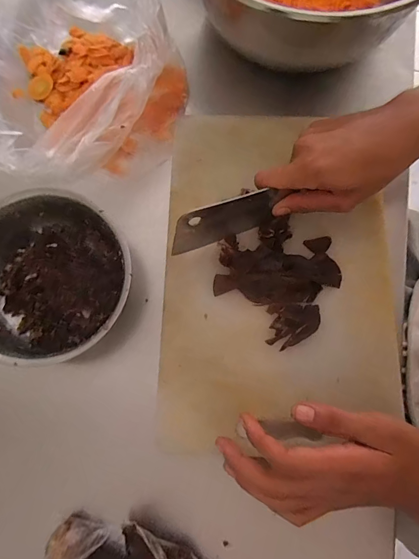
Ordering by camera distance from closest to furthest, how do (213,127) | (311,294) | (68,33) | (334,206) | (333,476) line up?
(333,476) < (334,206) < (311,294) < (213,127) < (68,33)

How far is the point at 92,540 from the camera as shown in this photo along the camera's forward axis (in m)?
0.283

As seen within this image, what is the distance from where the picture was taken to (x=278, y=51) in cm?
37.2

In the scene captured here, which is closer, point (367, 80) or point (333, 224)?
point (333, 224)

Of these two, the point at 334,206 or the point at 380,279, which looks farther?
the point at 380,279

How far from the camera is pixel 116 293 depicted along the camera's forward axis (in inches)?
13.62

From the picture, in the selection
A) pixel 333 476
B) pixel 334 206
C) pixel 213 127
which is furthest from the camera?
pixel 213 127

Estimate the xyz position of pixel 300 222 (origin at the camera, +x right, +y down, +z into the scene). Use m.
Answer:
(0.095, -0.060, 0.359)

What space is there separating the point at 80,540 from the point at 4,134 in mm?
368

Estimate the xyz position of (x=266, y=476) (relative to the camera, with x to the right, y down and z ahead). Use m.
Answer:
(0.045, 0.154, 0.275)

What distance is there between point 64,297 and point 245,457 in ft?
0.706

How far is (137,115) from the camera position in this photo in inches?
13.20

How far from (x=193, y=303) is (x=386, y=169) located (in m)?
0.210

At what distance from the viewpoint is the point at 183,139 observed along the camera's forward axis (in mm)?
384

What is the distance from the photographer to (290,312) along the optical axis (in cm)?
34.2

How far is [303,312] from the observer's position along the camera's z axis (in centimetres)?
34.2

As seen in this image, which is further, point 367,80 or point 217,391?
point 367,80

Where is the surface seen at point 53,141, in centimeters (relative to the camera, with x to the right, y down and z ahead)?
(-14.4, -12.7, 31.6)

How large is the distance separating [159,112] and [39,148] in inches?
5.18

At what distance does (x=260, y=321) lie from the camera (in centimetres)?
34.3

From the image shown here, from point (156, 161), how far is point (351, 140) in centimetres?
20.6

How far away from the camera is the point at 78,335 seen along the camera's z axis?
330mm

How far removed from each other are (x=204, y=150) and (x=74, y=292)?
0.206 meters
